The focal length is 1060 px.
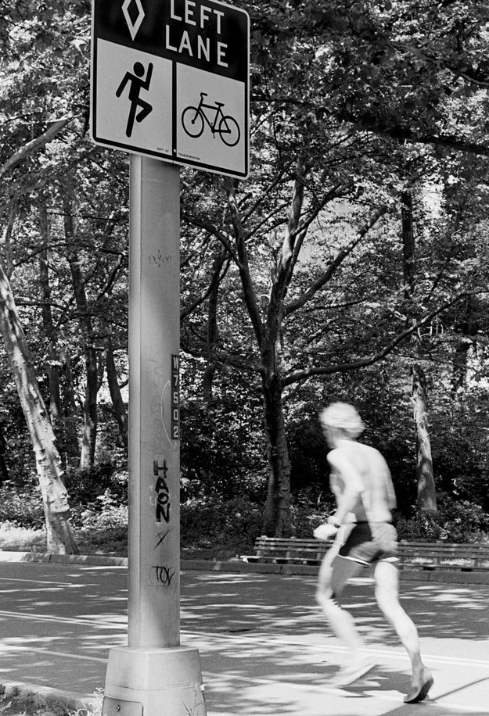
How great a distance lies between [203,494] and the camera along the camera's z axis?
29995 mm

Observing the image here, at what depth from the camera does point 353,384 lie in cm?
2913

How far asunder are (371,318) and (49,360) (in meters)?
10.2

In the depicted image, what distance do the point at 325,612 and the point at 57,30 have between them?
366 inches

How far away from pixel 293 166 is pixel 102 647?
46.6 ft

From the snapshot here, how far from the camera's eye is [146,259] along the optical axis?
4527 millimetres

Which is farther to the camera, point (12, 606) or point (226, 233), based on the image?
point (226, 233)

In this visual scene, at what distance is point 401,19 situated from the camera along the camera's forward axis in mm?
15264

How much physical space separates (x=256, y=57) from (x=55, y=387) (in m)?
26.1

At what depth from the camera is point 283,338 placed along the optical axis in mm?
25874

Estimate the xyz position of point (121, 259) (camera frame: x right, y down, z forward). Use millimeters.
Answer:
(-3292, -2631, 28265)

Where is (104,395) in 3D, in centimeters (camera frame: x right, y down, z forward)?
(-590, 160, 4449)

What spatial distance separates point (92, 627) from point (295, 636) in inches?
90.9

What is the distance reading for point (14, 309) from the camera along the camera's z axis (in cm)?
2326

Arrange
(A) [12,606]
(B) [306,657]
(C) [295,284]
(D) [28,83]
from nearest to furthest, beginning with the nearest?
(B) [306,657]
(A) [12,606]
(D) [28,83]
(C) [295,284]

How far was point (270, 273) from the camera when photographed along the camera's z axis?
2934 cm

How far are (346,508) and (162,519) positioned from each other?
3.10 meters

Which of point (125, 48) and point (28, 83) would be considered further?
point (28, 83)

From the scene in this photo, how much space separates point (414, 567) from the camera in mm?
18634

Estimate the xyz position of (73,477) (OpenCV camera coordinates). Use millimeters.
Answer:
(-5359, 3732, 33009)

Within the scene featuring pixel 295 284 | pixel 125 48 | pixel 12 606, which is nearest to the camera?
pixel 125 48

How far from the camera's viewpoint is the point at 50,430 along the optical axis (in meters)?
23.9

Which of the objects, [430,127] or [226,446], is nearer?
[430,127]
